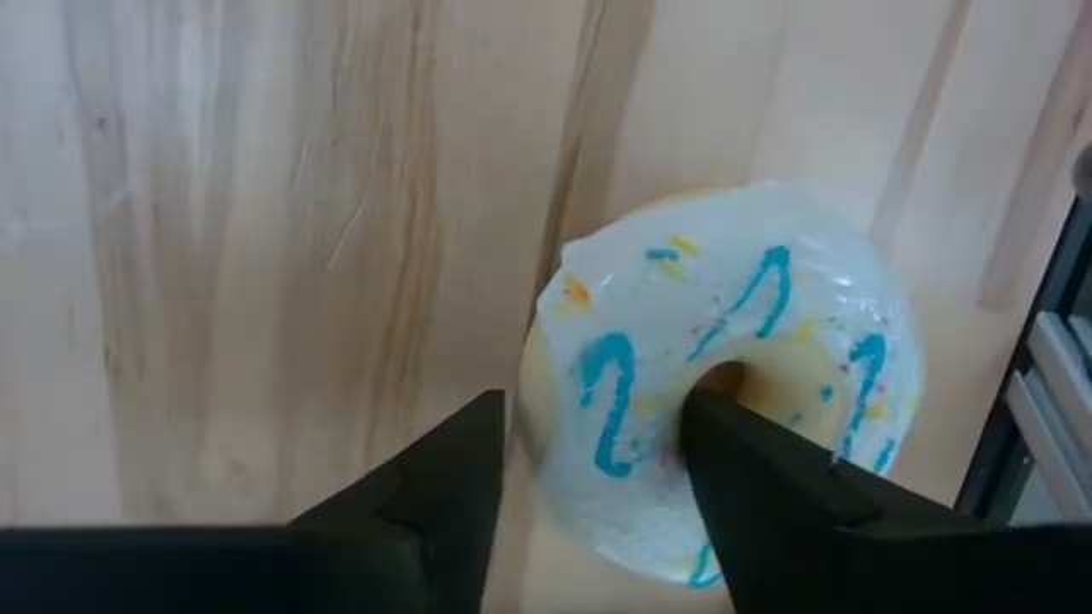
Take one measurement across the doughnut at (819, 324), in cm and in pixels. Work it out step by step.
Physical size: about 7.4 cm
Edge pixels: (537, 481), (880, 260)
Apparent size = sqrt((880 - 537)^2 + (481 - 260)^2) = 408 px
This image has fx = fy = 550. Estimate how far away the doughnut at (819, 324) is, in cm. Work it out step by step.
Depth = focal length * physical size / apparent size = 550 * 7.4 / 408 = 10.0 cm
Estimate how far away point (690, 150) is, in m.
0.12
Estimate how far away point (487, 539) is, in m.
0.09
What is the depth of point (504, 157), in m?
0.11
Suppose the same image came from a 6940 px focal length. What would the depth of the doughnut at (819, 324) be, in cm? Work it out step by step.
Depth = focal length * physical size / apparent size = 6940 * 7.4 / 408 = 125.9 cm
